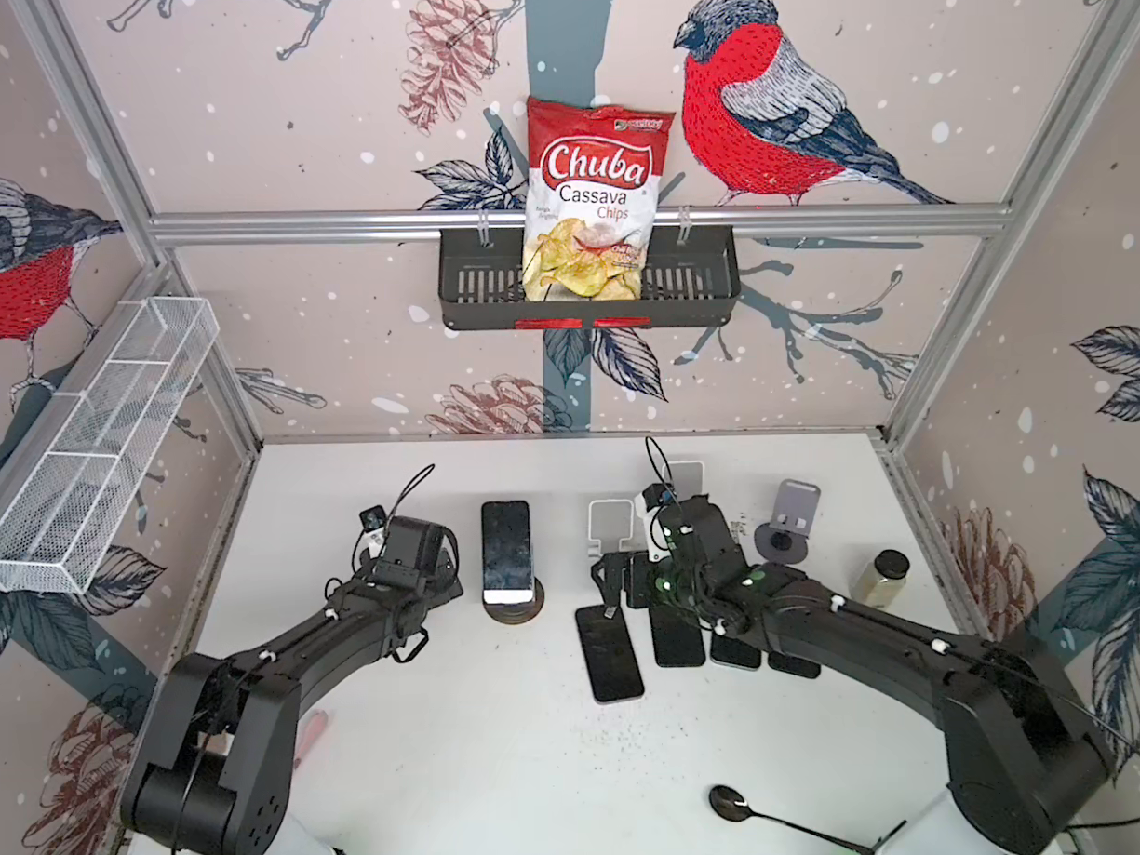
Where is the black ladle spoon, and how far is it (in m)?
(728, 803), 0.810 m
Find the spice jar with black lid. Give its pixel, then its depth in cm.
(879, 583), 94.1 cm
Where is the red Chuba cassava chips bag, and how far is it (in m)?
(591, 172), 0.844 m
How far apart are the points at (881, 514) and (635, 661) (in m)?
0.513
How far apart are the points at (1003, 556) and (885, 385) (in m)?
0.363
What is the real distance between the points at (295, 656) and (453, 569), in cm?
37.1
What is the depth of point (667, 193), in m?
0.955
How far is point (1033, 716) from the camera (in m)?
0.502
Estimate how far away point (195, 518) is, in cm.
115.5
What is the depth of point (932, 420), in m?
1.192
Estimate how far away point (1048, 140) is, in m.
0.860
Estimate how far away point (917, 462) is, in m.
1.254
